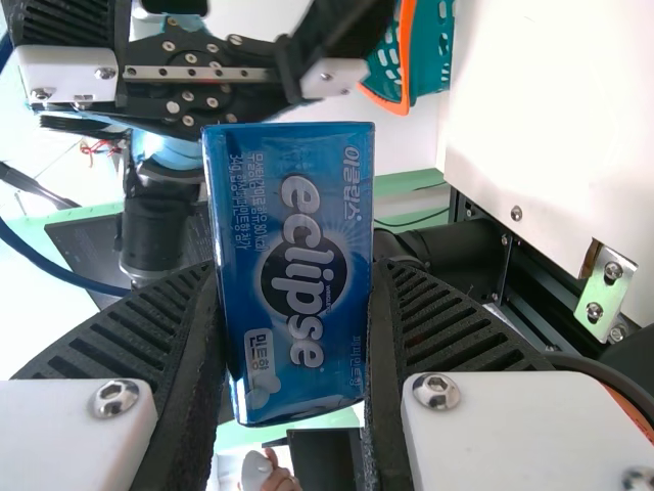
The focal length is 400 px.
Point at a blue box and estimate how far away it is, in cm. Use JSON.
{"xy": [291, 184], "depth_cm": 9.1}
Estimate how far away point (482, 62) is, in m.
0.383
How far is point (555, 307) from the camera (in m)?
0.361
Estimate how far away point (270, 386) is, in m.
0.101
